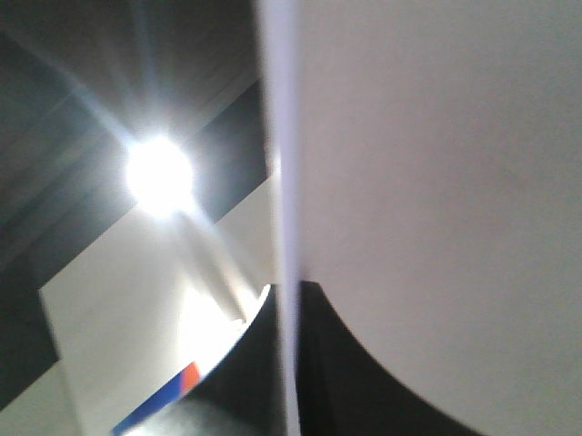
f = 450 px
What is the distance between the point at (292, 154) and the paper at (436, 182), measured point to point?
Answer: They're about 0.064 m apart.
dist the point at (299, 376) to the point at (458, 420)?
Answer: Estimated: 0.156 m.
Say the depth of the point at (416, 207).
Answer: Depth: 0.202 m.
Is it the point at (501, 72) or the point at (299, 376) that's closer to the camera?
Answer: The nearer one is the point at (299, 376).
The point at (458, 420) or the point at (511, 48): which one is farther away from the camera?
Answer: I'd go with the point at (458, 420).
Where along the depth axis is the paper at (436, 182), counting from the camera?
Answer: 0.196 m, roughly.
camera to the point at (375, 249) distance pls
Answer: It's 0.214 m away.
